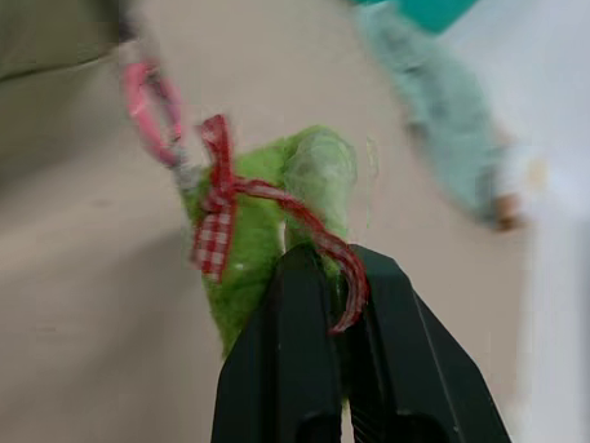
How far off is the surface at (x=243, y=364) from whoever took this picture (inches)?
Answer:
2.6 in.
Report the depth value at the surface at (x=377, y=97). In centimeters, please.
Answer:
45.8 cm.
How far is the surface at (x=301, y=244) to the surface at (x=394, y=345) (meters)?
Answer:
0.025 m.
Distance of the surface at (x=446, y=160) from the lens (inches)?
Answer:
18.2 in.
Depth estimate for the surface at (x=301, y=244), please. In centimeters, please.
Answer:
8.5 cm.
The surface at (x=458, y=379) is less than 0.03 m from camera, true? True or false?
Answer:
False.
